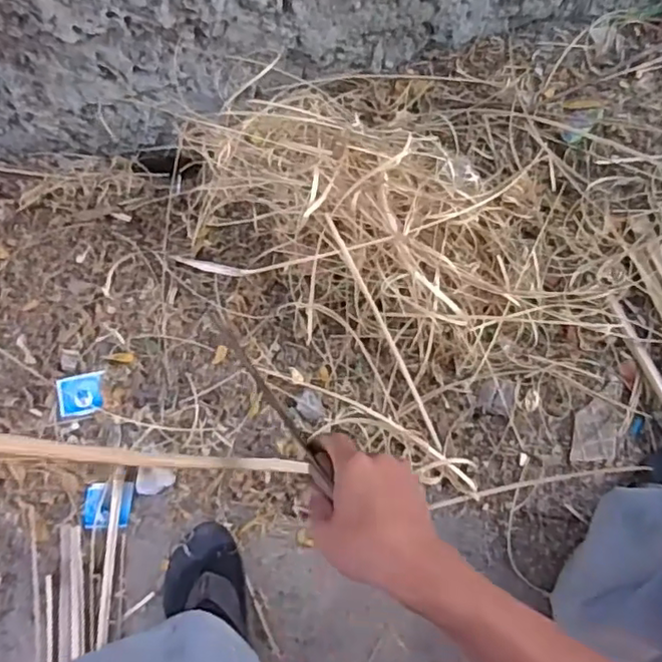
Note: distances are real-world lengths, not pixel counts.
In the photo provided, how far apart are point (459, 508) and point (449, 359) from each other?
20.0cm

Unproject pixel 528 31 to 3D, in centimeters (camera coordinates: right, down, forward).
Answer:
(34.5, -52.0, 95.4)

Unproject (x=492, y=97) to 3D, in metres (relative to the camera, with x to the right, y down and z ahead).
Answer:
(0.274, -0.391, 0.939)

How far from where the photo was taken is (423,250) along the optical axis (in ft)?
2.614

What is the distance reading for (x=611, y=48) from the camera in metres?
0.943

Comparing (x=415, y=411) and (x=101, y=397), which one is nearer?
(x=415, y=411)

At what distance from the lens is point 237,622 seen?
31.08 inches

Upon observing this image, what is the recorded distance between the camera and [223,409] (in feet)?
3.003

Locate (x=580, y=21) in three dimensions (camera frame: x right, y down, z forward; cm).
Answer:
(43.7, -54.0, 94.7)

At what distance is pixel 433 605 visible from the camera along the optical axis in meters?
0.407

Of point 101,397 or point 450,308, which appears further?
point 101,397

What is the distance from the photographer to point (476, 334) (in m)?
0.845

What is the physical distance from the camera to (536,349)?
853 millimetres

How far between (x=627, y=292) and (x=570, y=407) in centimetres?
20.3

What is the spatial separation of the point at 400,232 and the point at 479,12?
17.07 inches

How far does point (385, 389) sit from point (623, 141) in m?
0.544

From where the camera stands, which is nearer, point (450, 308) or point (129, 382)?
point (450, 308)

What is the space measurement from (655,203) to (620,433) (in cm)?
37.1

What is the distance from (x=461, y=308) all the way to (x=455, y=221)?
4.83 inches

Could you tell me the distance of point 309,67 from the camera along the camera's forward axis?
97.1cm

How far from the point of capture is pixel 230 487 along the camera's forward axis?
2.938 ft
